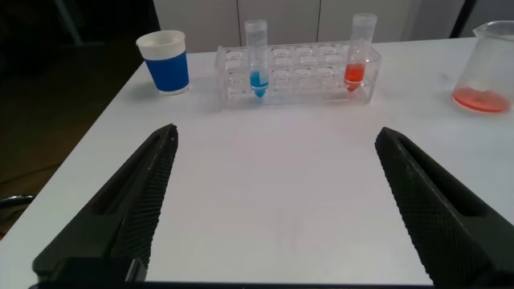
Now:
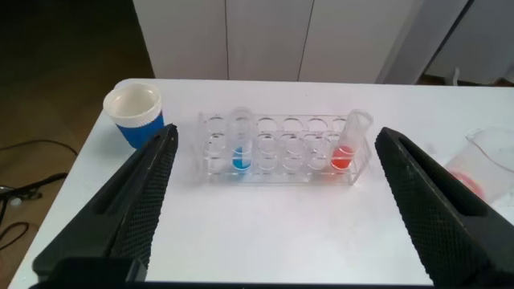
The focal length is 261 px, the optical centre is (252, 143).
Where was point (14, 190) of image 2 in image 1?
hidden
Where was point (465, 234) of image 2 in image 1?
on the gripper
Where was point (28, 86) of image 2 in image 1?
[66, 118]
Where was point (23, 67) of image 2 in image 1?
[63, 104]
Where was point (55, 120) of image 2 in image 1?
hidden
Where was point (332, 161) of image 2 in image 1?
[345, 76]
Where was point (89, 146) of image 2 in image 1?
[122, 94]
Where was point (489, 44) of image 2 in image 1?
hidden
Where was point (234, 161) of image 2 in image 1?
[252, 79]
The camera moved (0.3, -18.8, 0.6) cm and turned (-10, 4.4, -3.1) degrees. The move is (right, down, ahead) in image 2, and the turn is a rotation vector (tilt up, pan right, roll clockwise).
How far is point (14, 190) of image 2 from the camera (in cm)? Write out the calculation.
In image 1: hidden, so can't triangulate
Depth by eye ≈ 115.2 cm
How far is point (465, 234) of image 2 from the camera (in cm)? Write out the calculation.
In image 1: it moves with the camera, so can't triangulate
Depth by eye ≈ 6.9 cm
